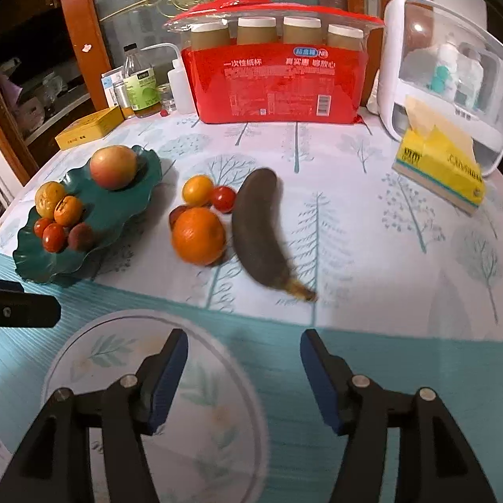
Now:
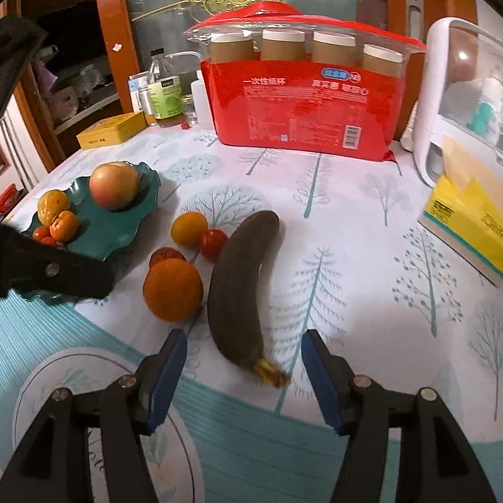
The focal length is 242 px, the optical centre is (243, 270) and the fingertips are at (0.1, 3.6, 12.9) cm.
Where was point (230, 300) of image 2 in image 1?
[254, 237]
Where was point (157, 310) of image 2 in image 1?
[189, 256]
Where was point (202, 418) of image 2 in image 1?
[249, 343]
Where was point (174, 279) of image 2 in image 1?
[202, 226]
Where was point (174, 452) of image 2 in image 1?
[226, 387]
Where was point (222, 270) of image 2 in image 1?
[241, 214]
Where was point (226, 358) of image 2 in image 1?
[260, 283]
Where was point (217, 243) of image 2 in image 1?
[228, 197]
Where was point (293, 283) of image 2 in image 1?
[299, 222]
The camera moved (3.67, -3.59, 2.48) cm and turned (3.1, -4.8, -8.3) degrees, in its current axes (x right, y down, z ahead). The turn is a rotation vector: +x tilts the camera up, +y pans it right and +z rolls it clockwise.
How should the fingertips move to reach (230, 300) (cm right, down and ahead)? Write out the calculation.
In image 1: (254, 237)
Lens distortion: small
Without the rotation = (254, 237) rotated by (-3.1, 4.8, 8.3) degrees = (278, 253)
Disparity in x = 278 - 230 = 48 px
Pixels from centre = 278 - 243 = 35 px
Depth = (focal length · move right - pixels from centre · move ahead) / disparity = (242 · 3.67 - 35 · 2.48) / 48 = (888.14 - 86.8) / 48 = 801.34 / 48 = 16.7 cm
Right of the camera = (x - centre x) · depth / focal length = (230 - 243) · 16.7 / 242 = -0.9 cm
Down from the camera = (y - centre y) · depth / focal length = (300 - 270) · 16.7 / 242 = 2.1 cm
From the fingertips = (right, down, depth) - fingertips = (-0.9, 2.1, 16.7) - (0.1, 3.6, 12.9) = (-1.0, -1.5, 3.8) cm
Would closing now pinch that exact spot? no
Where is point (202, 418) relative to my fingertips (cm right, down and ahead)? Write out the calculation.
In image 1: (249, 343)
Lens distortion: too large to triangulate
Depth by eye ≈ 13.9 cm
Right of the camera ≈ -2.8 cm
Down from the camera ≈ 9.9 cm
From the fingertips = (right, down, depth) - fingertips = (-2.8, 9.9, 13.9) - (0.1, 3.6, 12.9) = (-2.9, 6.3, 1.0) cm
Would closing now pinch that exact spot? no
